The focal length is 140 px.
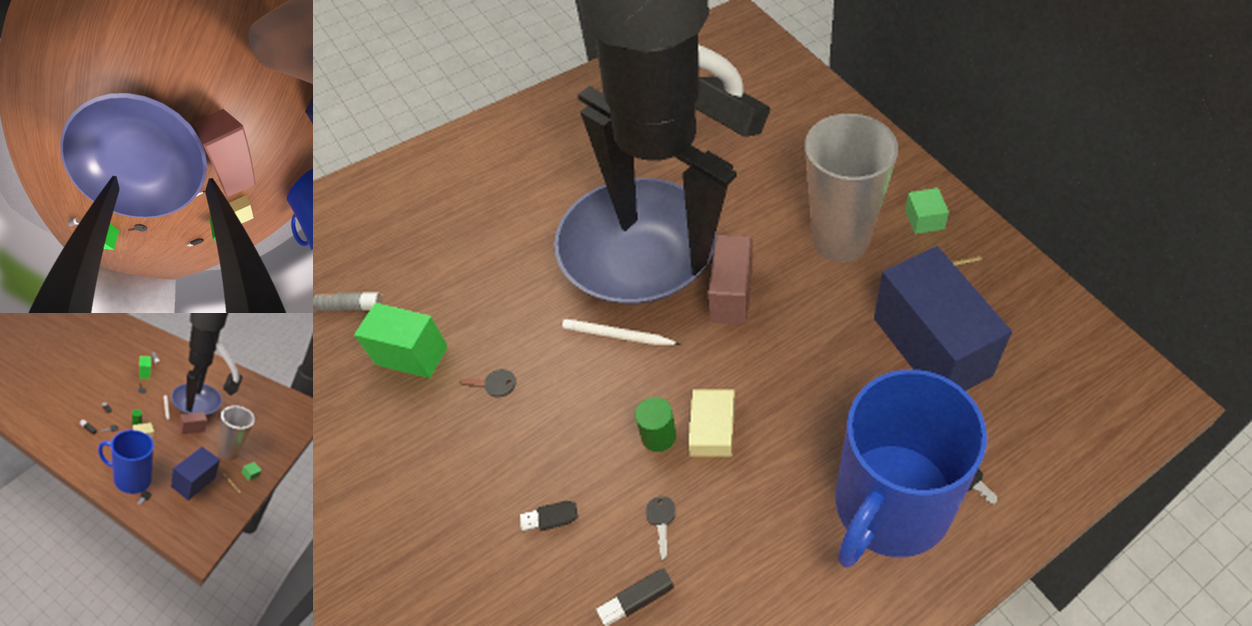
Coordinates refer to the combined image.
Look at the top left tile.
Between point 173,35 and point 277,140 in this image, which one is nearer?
point 173,35

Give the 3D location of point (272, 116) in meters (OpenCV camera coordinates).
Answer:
(0.116, -0.041, 0.105)

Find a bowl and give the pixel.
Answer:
(134,154)

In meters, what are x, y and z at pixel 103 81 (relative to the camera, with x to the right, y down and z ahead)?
(-0.047, -0.065, 0.106)

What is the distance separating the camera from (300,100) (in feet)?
0.283

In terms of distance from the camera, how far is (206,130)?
9.6 cm

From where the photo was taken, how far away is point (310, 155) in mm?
119

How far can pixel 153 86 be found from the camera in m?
0.107

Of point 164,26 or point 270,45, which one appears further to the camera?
point 164,26

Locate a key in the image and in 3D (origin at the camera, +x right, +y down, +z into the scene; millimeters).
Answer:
[139,227], at (-32, 127, 229)

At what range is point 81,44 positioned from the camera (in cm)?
8.6

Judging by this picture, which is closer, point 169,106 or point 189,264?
point 169,106

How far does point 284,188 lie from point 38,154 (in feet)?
1.266

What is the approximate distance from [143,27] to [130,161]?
127 mm

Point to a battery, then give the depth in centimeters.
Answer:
(74, 222), 23.7 centimeters

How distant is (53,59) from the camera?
3.62 inches

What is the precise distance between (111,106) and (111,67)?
37 mm

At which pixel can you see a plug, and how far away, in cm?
[195, 242], 24.4 cm

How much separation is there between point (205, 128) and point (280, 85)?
9.6cm

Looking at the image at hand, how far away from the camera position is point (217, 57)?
0.284 ft

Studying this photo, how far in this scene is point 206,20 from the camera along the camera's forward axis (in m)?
0.069

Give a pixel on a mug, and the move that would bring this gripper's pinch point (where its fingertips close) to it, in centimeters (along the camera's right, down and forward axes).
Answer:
[306,205], offset (21.6, 5.1, 0.7)

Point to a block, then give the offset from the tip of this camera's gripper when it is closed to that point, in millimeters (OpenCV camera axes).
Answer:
(227, 150), offset (42, -25, -23)
